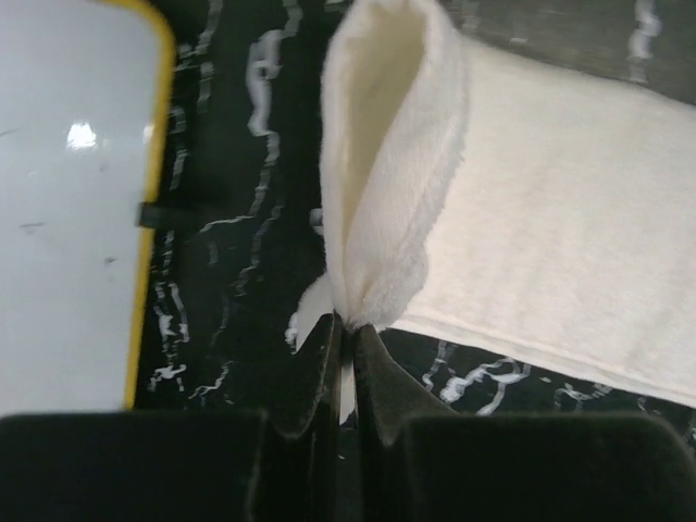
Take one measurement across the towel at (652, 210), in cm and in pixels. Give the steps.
Physical size ≈ 16.4 cm
Opposite edges: (608, 384), (680, 104)
Size in pixels = √((680 - 608)² + (384 - 104)²) = 289 px
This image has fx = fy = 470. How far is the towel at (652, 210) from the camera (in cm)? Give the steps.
Distance from the camera = focal length · physical size / size in pixels = 470 · 16.4 / 289 = 26.7 cm
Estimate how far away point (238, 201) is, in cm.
26.9
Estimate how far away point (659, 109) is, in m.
0.225
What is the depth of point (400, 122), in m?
0.135
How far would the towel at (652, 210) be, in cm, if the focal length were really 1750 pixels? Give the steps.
Distance from the camera = focal length · physical size / size in pixels = 1750 · 16.4 / 289 = 99.3 cm
